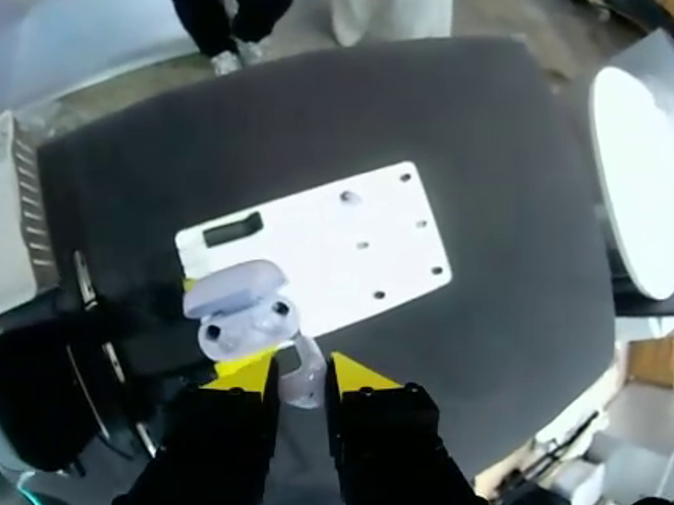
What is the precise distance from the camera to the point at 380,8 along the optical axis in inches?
30.85

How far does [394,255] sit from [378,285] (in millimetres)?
39

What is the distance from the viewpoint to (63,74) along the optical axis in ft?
2.913

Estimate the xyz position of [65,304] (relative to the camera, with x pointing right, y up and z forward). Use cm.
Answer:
(-33.1, -6.9, 30.6)

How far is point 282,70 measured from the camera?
37.8cm

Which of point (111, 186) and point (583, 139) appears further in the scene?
point (583, 139)

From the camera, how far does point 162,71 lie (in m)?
1.048

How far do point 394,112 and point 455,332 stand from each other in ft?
0.965

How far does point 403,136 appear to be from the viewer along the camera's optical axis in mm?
402

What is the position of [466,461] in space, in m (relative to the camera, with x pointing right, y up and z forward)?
(0.196, -0.311, 0.396)

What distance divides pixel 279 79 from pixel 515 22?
1793 millimetres

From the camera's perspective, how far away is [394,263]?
382mm

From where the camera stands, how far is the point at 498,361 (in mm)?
411

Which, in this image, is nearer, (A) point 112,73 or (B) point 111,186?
(B) point 111,186

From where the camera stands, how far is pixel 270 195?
366 mm

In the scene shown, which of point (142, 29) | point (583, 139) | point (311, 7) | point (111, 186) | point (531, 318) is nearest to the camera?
point (111, 186)

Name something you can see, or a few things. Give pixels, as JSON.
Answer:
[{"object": "pale earbud", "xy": [301, 384]}]

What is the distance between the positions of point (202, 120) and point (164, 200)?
10.7cm
